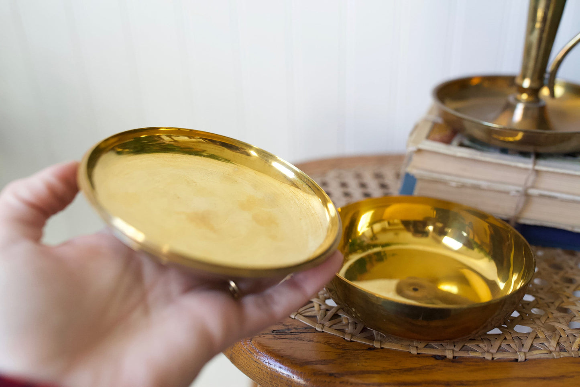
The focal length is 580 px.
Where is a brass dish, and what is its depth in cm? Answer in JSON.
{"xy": [208, 202], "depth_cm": 26.4}
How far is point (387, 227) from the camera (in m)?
0.346
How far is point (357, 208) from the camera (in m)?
0.341
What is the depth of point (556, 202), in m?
0.351
